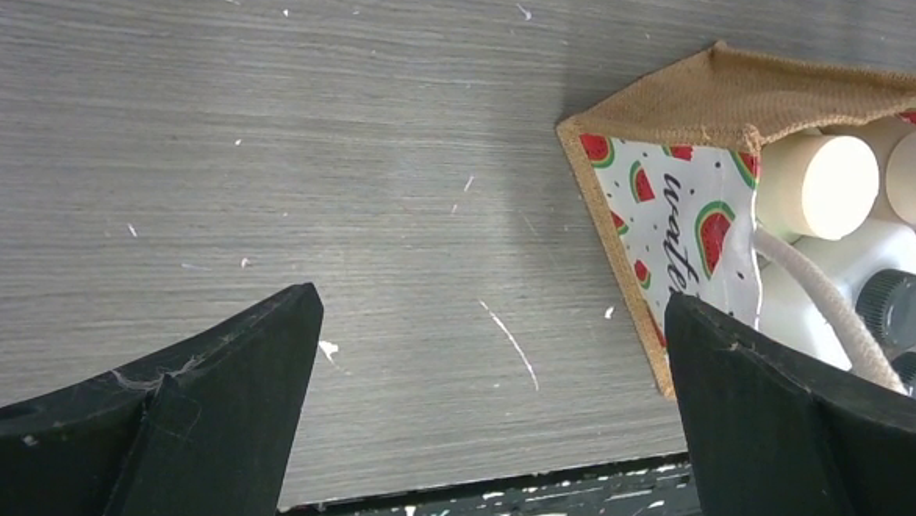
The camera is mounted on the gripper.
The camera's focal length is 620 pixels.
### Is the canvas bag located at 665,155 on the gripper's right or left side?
Right

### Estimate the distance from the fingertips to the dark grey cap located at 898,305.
21 cm

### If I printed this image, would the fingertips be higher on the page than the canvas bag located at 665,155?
No

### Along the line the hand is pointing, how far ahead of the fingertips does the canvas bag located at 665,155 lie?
15 cm

